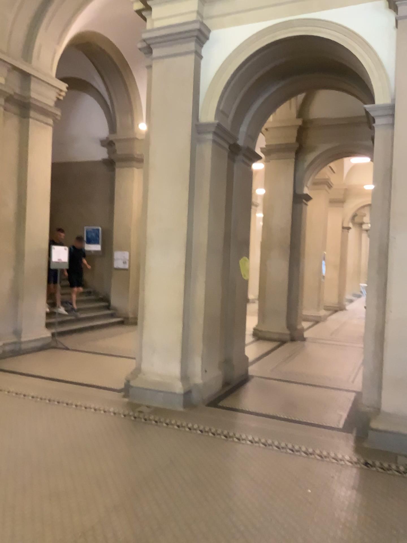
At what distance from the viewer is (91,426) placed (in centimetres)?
427

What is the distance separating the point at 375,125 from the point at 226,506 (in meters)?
3.65

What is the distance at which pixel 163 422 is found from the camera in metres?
4.47

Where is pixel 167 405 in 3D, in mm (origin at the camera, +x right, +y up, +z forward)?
(-377, -1493, 4867)

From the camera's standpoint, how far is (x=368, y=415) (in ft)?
14.2

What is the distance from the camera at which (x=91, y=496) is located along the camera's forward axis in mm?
3062

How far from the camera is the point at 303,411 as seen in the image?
4.89m

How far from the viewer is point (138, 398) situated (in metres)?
4.95

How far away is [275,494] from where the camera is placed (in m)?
3.20

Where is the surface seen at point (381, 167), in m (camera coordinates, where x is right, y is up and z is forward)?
(1.74, 0.96, 4.43)

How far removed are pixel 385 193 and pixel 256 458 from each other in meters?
2.73

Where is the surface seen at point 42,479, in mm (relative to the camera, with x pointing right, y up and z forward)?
(-1149, -1532, 3260)

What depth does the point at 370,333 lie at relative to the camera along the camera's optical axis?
14.7 ft

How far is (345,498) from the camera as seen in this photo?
10.4 feet

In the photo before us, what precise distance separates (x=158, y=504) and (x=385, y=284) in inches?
111
